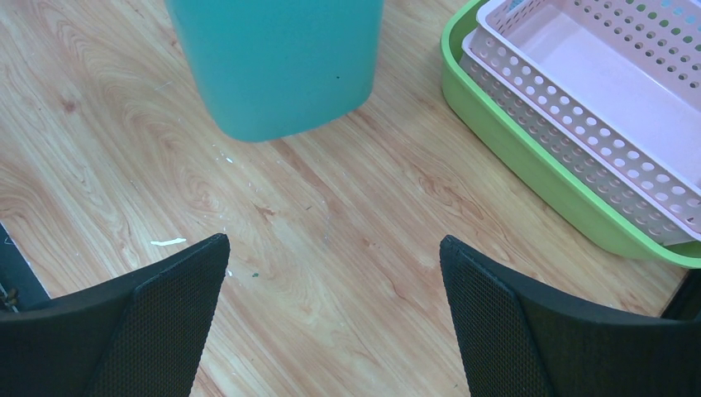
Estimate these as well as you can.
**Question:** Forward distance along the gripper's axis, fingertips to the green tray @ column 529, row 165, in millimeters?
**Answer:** 183mm.

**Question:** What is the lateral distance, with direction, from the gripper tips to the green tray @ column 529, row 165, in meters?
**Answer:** Right: 0.196m.

